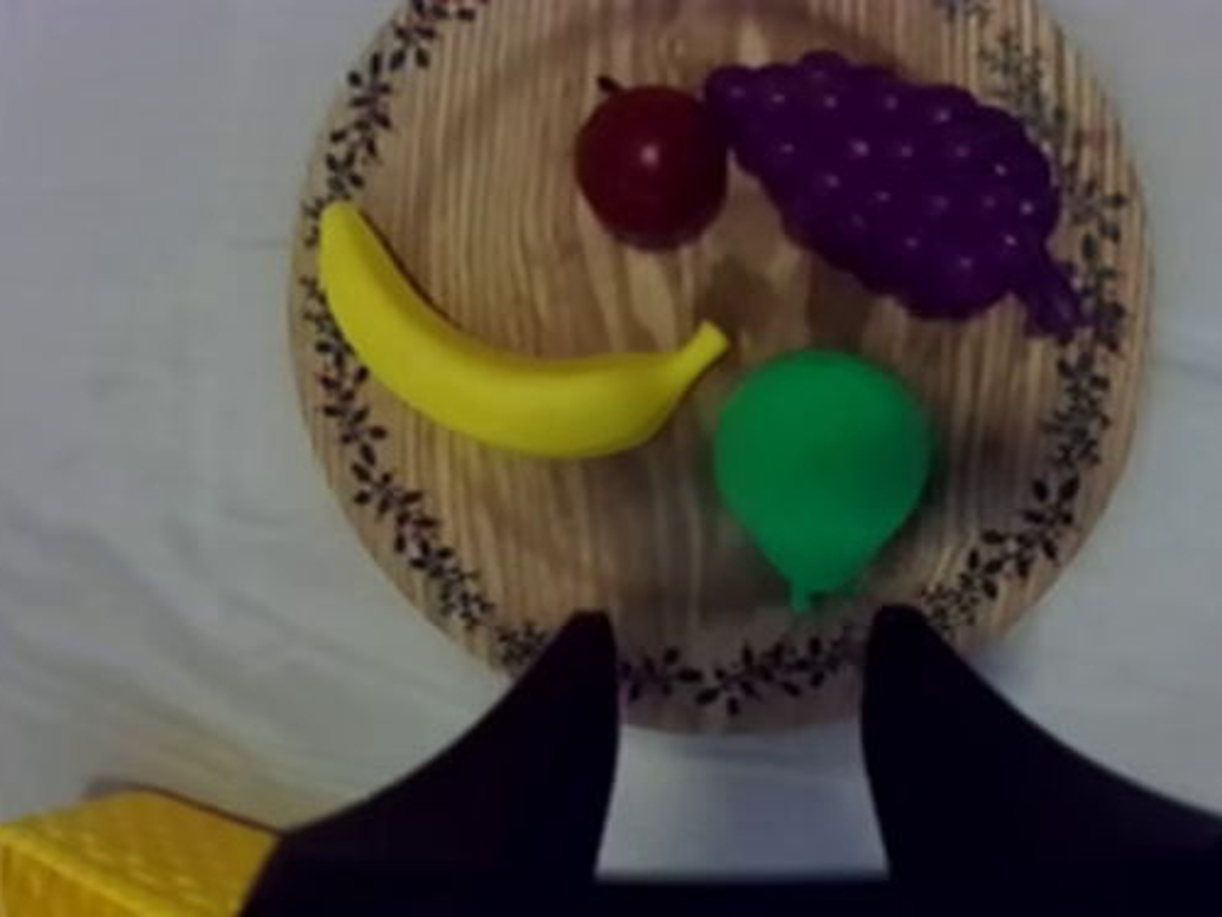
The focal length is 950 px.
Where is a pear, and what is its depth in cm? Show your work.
Location: (822, 468)
Edges: (762, 365), (883, 545)
Apparent span = √((883 - 762)² + (545 - 365)²) = 217 px
Physical span ≈ 7.1 cm
Distance from the camera = focal length × physical span / apparent span = 950 × 7.1 / 217 = 31.1 cm
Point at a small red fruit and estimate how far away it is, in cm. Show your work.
Location: (648, 157)
Edges: (576, 157), (723, 177)
Apparent span = √((723 - 576)² + (177 - 157)²) = 148 px
Physical span ≈ 5.0 cm
Distance from the camera = focal length × physical span / apparent span = 950 × 5.0 / 148 = 32.1 cm
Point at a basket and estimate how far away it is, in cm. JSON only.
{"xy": [111, 861], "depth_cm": 33.9}
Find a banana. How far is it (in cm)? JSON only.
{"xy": [494, 377], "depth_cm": 32.2}
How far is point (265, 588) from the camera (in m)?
0.393
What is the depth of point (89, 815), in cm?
37.8
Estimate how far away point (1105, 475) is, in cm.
31.9
